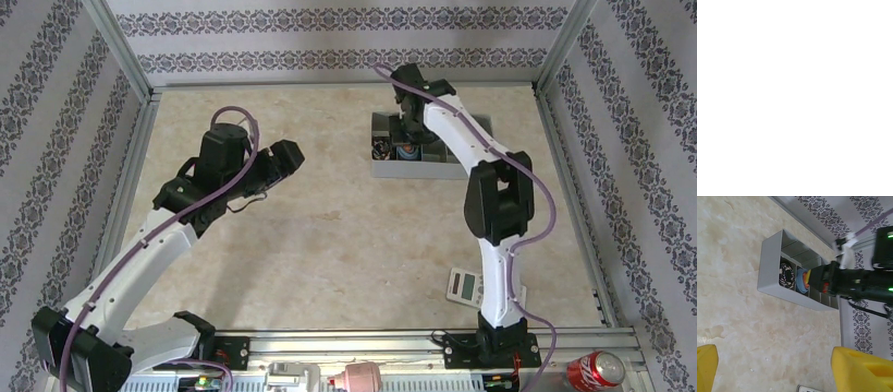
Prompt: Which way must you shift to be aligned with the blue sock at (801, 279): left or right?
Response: Right

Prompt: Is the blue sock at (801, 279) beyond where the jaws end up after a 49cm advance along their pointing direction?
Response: No

